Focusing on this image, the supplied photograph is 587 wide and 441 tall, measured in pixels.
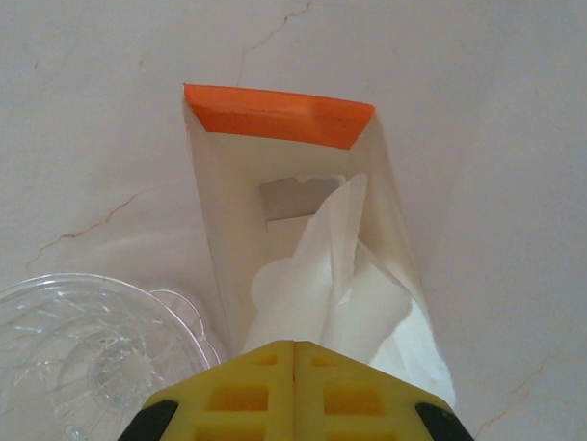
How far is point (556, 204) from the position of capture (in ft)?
0.813

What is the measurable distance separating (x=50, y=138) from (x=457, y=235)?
0.253 meters

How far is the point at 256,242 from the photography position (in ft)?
0.703

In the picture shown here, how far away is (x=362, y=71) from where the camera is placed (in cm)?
24.5

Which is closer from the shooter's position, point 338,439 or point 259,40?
point 338,439

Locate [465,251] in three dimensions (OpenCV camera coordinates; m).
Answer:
(0.108, 0.019, 0.238)

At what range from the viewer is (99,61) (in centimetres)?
22.8

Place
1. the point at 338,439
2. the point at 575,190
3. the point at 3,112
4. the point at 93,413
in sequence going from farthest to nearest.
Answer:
the point at 575,190, the point at 3,112, the point at 93,413, the point at 338,439

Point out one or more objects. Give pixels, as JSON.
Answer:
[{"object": "white coffee filter", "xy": [336, 282]}, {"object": "clear glass dripper", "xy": [74, 354]}]

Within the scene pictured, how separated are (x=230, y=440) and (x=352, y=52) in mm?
241

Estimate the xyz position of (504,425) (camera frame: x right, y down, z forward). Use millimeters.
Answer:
(128, 124, 227)

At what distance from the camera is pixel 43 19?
227mm

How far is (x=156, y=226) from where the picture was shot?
0.722ft

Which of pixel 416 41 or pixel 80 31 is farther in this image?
pixel 416 41

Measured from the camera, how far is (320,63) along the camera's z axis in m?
0.243

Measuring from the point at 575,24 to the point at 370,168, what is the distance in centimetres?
18.6

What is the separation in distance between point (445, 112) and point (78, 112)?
0.229 m

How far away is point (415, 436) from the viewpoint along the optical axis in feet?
0.179
